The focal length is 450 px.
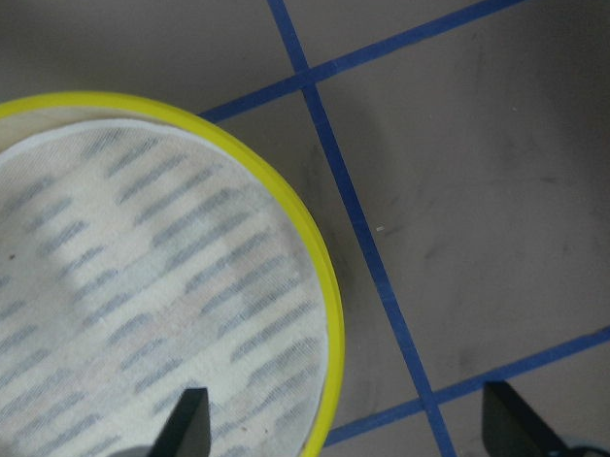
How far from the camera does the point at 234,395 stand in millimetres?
225

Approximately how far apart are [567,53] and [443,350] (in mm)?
218

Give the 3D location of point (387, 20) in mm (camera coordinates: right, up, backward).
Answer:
(55, 140, -301)

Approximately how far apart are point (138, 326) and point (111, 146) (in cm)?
9.0

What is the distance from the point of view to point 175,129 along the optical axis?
0.21 m

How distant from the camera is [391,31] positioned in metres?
0.30

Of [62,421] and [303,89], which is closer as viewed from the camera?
[62,421]

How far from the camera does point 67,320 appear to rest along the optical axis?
227 mm

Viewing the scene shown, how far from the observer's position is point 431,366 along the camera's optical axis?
0.31 metres

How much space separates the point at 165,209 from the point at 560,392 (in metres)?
0.29

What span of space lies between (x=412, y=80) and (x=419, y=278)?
5.32 inches

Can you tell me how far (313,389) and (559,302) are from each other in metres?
0.19

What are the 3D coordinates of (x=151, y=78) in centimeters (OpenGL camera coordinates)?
(-10.5, 10.3, -30.7)

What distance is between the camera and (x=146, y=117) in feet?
0.67

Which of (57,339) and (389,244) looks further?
(389,244)

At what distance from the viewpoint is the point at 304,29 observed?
30.3 centimetres

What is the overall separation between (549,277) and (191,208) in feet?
0.79

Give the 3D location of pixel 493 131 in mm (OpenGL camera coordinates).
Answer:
(128, 66, -301)

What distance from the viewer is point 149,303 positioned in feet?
0.74

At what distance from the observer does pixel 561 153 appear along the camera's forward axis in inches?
11.82

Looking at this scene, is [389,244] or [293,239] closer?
[293,239]
